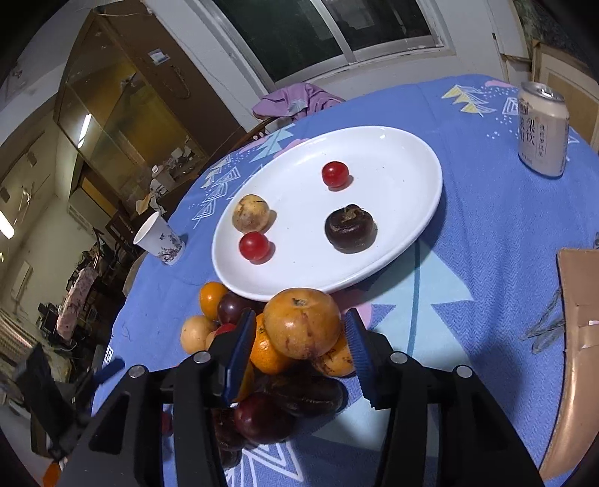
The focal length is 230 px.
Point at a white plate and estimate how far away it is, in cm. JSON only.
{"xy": [396, 171], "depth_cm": 22.3}
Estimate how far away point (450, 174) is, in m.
0.194
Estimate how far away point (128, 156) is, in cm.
124.3
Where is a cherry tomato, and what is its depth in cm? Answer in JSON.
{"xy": [336, 173], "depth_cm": 23.2}
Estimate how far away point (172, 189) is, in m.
1.156
